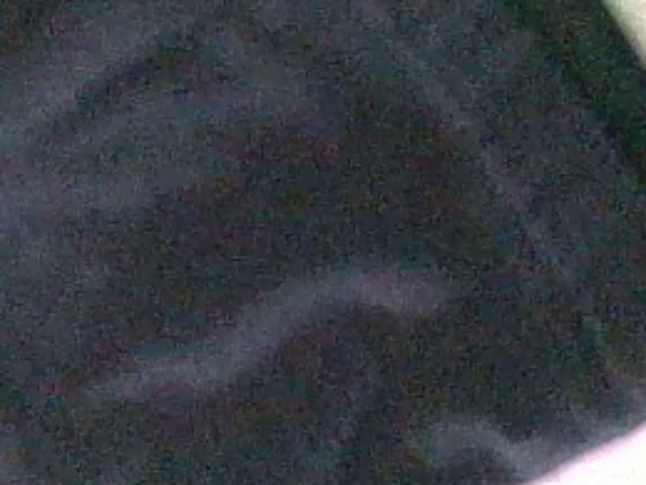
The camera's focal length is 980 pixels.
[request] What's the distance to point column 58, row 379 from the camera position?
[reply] about 235 mm
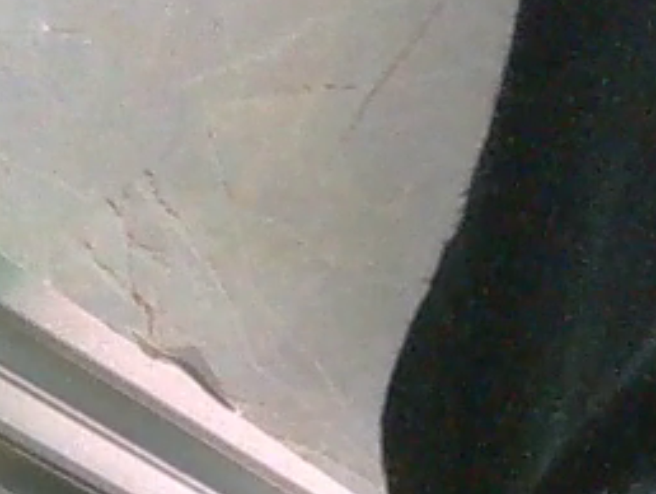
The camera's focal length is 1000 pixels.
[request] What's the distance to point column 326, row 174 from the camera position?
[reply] about 110 mm
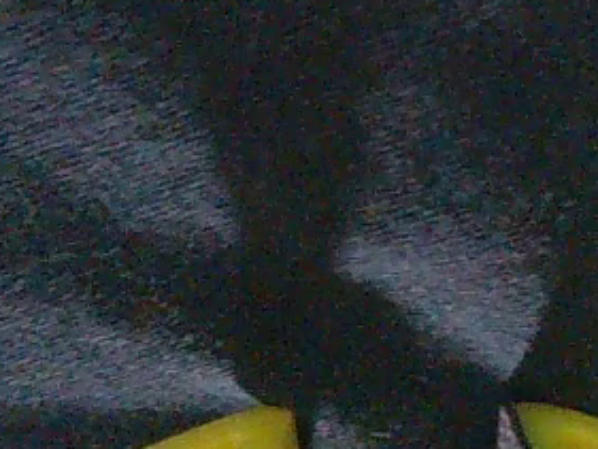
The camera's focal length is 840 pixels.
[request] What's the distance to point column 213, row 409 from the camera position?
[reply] about 92 mm
